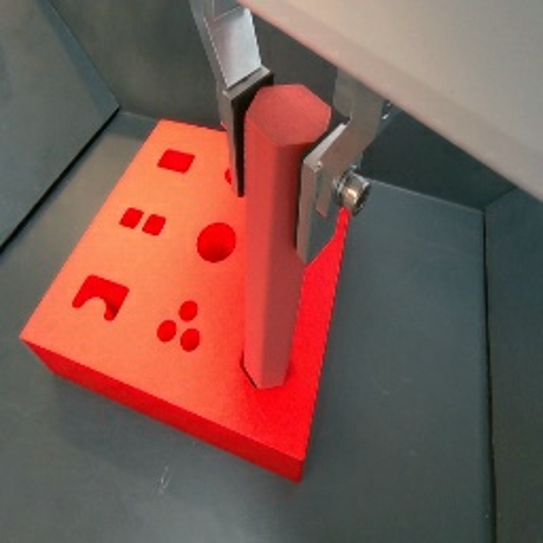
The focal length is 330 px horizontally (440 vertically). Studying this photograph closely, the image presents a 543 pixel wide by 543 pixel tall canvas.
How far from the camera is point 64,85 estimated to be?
1.431ft

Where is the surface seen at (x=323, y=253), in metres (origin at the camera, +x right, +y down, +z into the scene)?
(0.050, -0.012, 0.285)

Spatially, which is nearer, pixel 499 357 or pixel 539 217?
pixel 499 357

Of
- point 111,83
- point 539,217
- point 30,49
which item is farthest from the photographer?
point 111,83

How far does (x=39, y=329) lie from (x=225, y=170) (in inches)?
7.69

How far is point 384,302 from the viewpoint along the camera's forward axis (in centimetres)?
32.0

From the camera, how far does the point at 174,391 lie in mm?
232

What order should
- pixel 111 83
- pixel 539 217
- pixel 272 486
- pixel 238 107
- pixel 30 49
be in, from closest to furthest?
pixel 238 107
pixel 272 486
pixel 539 217
pixel 30 49
pixel 111 83

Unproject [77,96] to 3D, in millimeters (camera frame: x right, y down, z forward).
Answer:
(-255, -178, 444)

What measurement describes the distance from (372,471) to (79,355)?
0.23 meters

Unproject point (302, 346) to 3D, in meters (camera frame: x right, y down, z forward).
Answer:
(0.027, 0.042, 0.245)

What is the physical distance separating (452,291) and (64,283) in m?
0.36

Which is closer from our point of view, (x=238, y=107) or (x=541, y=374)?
(x=238, y=107)

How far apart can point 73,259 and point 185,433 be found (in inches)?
5.96

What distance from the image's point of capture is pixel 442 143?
357 mm

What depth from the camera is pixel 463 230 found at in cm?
36.0

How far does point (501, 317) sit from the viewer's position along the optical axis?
11.59 inches

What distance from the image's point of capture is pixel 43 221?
382 mm

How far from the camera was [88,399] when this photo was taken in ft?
0.93

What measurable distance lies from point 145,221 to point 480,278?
0.33 m

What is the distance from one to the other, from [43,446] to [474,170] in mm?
458

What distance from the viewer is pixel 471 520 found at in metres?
0.23
